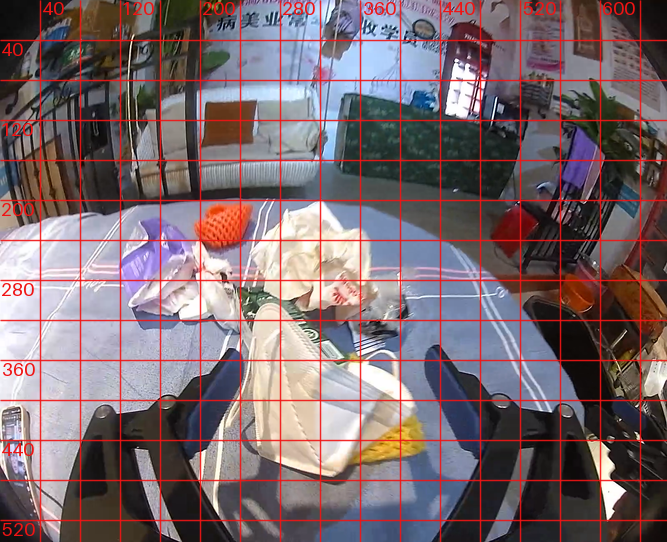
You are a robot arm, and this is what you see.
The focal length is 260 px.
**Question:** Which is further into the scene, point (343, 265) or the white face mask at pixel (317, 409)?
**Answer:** Point (343, 265)

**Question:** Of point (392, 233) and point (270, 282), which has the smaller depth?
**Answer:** Point (270, 282)

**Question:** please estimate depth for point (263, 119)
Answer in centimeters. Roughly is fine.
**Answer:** Approximately 144 cm

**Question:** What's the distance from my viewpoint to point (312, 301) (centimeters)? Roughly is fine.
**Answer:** Approximately 20 cm

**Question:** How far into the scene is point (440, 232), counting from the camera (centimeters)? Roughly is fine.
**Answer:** Approximately 155 cm

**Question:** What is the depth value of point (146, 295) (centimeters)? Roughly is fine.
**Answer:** Approximately 20 cm

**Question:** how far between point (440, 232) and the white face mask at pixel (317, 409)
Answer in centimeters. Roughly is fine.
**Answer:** Approximately 164 cm

